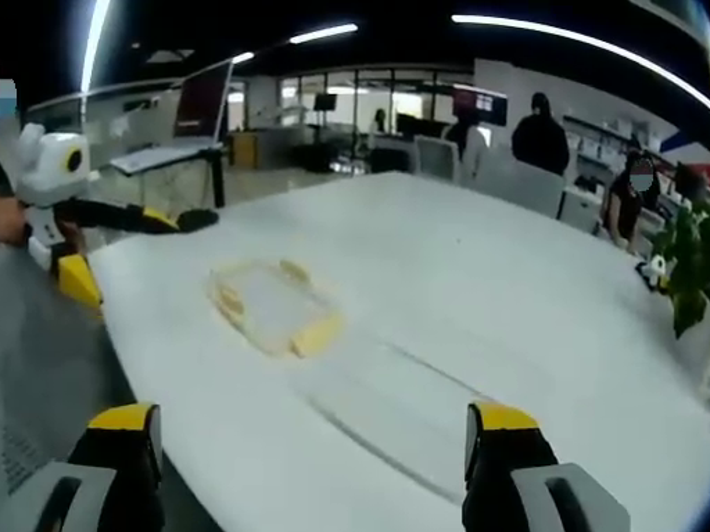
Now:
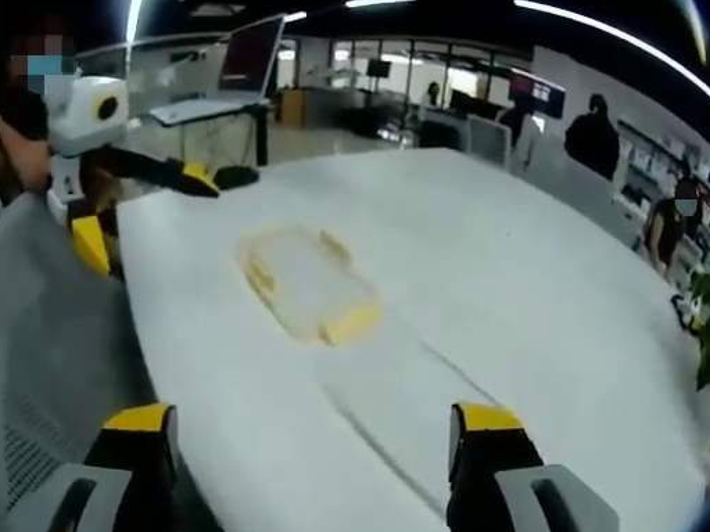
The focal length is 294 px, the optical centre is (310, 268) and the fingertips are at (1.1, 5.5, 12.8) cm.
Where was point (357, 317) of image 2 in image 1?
[324, 331]
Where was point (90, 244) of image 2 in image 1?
[80, 278]
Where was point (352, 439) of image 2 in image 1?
[339, 440]
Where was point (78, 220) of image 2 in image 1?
[65, 258]
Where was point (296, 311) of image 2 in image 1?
[265, 330]
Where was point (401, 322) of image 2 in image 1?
[366, 330]
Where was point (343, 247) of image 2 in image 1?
[303, 271]
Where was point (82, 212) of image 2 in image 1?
[67, 252]
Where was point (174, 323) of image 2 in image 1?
[153, 354]
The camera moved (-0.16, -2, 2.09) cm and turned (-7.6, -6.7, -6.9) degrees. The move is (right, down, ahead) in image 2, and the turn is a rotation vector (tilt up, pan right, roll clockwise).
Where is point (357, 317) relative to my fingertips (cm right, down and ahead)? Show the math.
Match in image 1: (324, 331)
Lens distortion: small
With the camera's turn undone = (324, 331) rotated by (7.6, 6.7, 6.9) degrees = (353, 295)
Shift in y = 295 - 317 = -22 px
Pixels from centre = 295 - 268 = 27 px
Depth = (focal length * move down - pixels from centre * move ahead) / shift = (294 * (-2) - 27 * 2.09) / (-22) = (-588 - 56.43) / (-22) = -644.43 / (-22) = 29.3 cm
Right of the camera = (x - centre x) * depth / focal length = (357 - 310) * 29.3 / 294 = 4.7 cm
Down from the camera = (y - centre y) * depth / focal length = (317 - 268) * 29.3 / 294 = 4.9 cm
Offset = (right, down, depth) - fingertips = (4.7, 4.9, 29.3) - (1.1, 5.5, 12.8) = (3.6, -0.6, 16.5) cm
Between the fingers? no
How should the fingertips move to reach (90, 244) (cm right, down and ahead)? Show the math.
Match in image 1: (80, 278)
Lens distortion: too large to triangulate
Depth by eye: about 16.0 cm
Right of the camera: about -15.1 cm
Down from the camera: about -1.6 cm
Offset = (right, down, depth) - fingertips = (-15.1, -1.6, 16.0) - (1.1, 5.5, 12.8) = (-16.2, -7.1, 3.2) cm
Between the fingers? no
